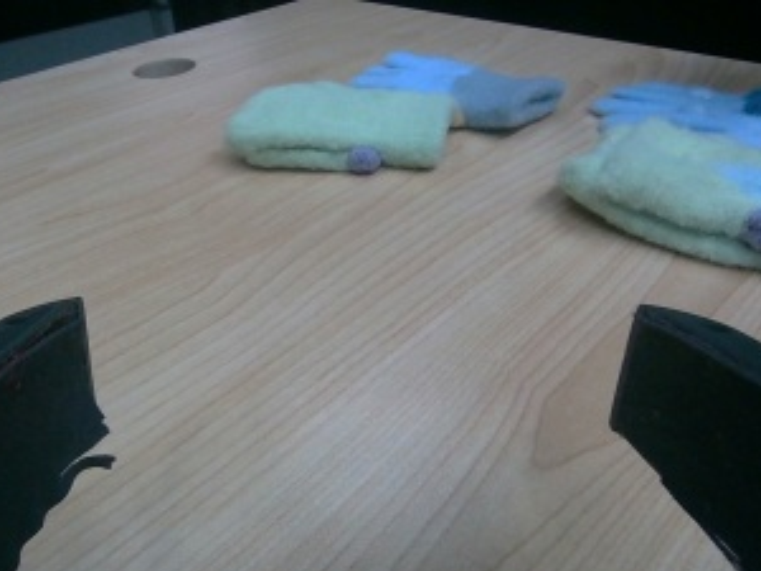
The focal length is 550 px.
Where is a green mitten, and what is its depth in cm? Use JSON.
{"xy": [308, 125], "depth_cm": 27.4}
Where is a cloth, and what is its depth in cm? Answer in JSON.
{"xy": [506, 102], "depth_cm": 28.9}
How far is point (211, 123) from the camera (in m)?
0.340
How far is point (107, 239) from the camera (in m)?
0.242
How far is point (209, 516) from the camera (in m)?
0.139
